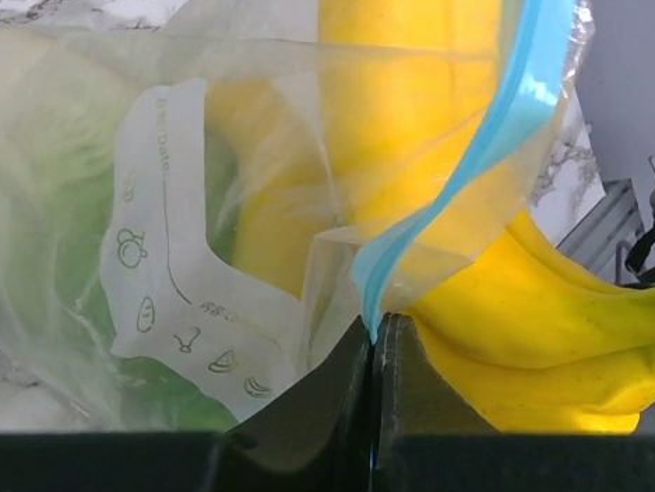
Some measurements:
### Does this frame include the zipper?
Yes

### What is the distance between the camera and the surface at (535,308)? [cm]
13

